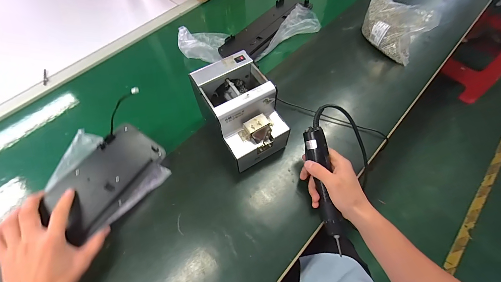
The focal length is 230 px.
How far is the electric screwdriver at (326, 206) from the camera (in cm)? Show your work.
Opposite edges: (312, 127), (341, 256)
Real span across the view ≈ 24.8 cm
Span in pixels = sqrt((341 - 312)^2 + (256 - 127)^2) = 132 px
Distance = focal length * real span / span in pixels = 230 * 24.8 / 132 = 43.2 cm
